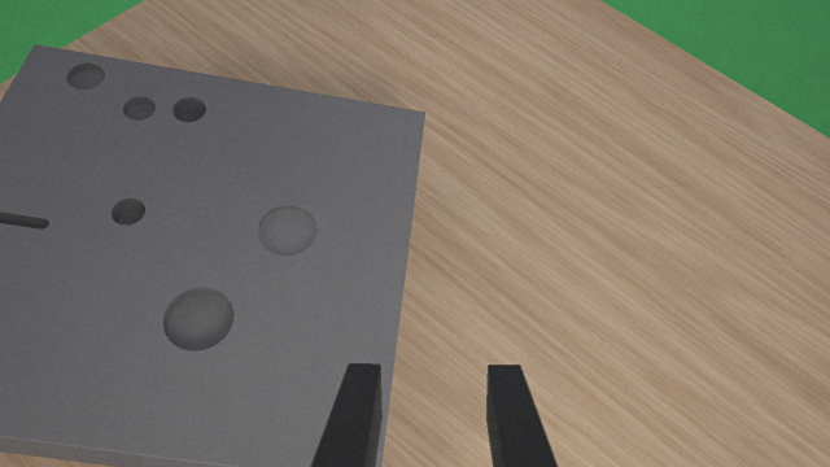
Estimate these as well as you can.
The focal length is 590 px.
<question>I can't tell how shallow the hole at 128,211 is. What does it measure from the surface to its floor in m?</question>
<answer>0.01 metres.</answer>
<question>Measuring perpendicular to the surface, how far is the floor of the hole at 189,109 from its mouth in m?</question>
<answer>0.01 metres.</answer>
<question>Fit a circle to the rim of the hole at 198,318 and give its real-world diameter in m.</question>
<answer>0.03 metres.</answer>
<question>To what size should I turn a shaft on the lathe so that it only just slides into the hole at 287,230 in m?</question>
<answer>0.03 metres.</answer>
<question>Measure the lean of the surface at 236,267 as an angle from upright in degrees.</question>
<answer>90 deg.</answer>
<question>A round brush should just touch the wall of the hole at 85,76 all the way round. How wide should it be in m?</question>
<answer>0.02 metres.</answer>
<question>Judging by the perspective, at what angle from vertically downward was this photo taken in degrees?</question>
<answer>30 deg.</answer>
